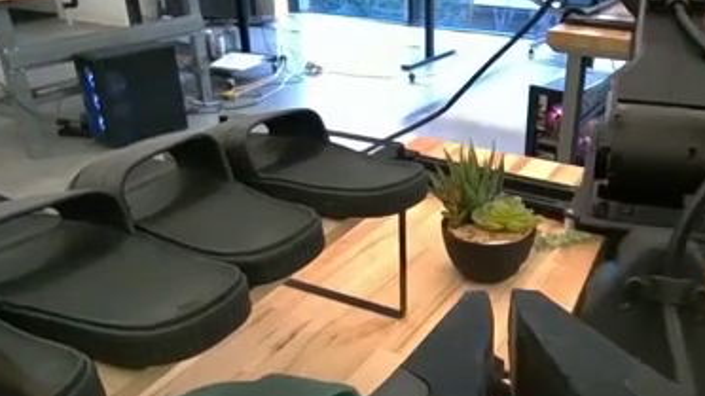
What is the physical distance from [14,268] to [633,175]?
1.133ft

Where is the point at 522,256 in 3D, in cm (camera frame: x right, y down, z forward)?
(18.1, 6.3, 63.4)

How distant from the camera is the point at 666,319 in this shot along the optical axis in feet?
0.713

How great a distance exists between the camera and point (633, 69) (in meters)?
0.306

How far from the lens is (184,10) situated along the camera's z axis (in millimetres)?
3918

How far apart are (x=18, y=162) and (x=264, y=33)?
7.867ft

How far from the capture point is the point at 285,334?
0.595 meters

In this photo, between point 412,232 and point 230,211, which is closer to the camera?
point 230,211

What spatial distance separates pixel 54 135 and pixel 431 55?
2.570 meters

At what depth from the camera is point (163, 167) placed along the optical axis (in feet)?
1.647

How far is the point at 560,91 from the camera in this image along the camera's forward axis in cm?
250.7

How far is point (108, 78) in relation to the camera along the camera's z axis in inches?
132.56

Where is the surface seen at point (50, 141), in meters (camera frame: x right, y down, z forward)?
(-1.620, -0.307, 3.626)

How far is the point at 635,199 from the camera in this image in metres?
0.286

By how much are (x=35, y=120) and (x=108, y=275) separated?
350.3 cm

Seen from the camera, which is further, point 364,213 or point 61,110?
point 61,110

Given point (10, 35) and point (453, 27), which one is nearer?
point (10, 35)

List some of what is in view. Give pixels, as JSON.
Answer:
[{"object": "shelf", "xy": [404, 262]}]
